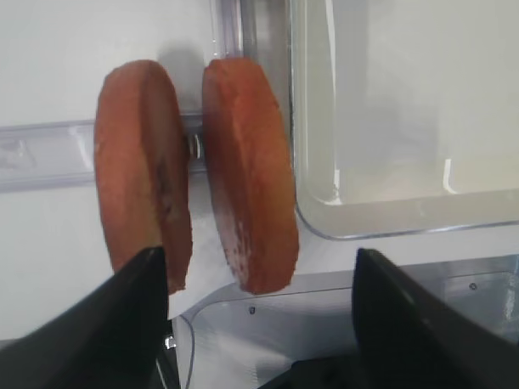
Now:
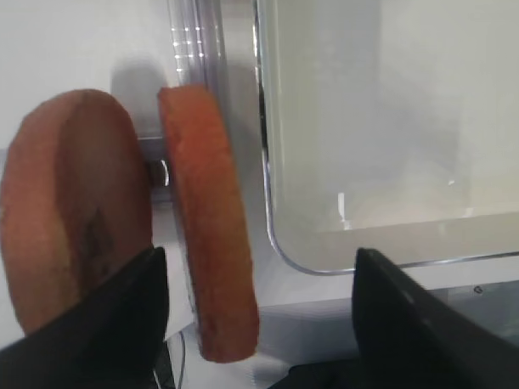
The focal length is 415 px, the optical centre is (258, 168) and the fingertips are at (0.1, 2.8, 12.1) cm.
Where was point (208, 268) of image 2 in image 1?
[260, 197]
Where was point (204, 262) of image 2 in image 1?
[257, 192]
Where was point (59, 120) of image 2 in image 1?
[138, 78]
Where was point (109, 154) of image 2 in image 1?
[166, 116]
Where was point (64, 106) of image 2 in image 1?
[138, 69]
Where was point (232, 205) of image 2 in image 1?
[281, 146]
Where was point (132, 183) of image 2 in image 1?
[178, 147]
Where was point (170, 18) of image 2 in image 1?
[211, 9]
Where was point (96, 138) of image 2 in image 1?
[159, 99]
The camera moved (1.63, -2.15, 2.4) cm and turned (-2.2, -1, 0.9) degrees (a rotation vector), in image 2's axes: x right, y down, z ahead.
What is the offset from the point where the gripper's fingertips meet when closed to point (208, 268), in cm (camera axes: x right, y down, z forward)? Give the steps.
Match in image 1: (260, 197)
Lens distortion: small
Corrected for the turn = (260, 197) rotated by (2.2, 1, -0.9) degrees = (268, 181)
Disparity in y = 181 - 268 = -87 px
Pixels from centre = 181 - 168 = 13 px
Depth = (focal length * move down - pixels from centre * move ahead) / disparity = (415 * (-2.15) - 13 * 2.4) / (-87) = (-892.25 - 31.2) / (-87) = -923.45 / (-87) = 10.6 cm
Right of the camera = (x - centre x) * depth / focal length = (208 - 258) * 10.6 / 415 = -1.3 cm
Down from the camera = (y - centre y) * depth / focal length = (268 - 168) * 10.6 / 415 = 2.6 cm
From the fingertips = (right, down, depth) - fingertips = (-1.3, 2.6, 10.6) - (0.1, 2.8, 12.1) = (-1.4, -0.2, -1.5) cm
Would closing now pinch that exact spot? yes
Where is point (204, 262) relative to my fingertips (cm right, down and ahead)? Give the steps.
Match in image 1: (257, 192)
Lens distortion: small
Corrected for the turn = (257, 192) rotated by (2.2, 1, -0.9) degrees = (264, 176)
Disparity in y = 176 - 262 = -86 px
Pixels from centre = 176 - 168 = 8 px
Depth = (focal length * move down - pixels from centre * move ahead) / disparity = (415 * (-2.15) - 8 * 2.4) / (-86) = (-892.25 - 19.2) / (-86) = -911.45 / (-86) = 10.6 cm
Right of the camera = (x - centre x) * depth / focal length = (204 - 258) * 10.6 / 415 = -1.4 cm
Down from the camera = (y - centre y) * depth / focal length = (262 - 168) * 10.6 / 415 = 2.4 cm
From the fingertips = (right, down, depth) - fingertips = (-1.4, 2.4, 10.6) - (0.1, 2.8, 12.1) = (-1.5, -0.4, -1.5) cm
Would closing now pinch that exact spot? yes
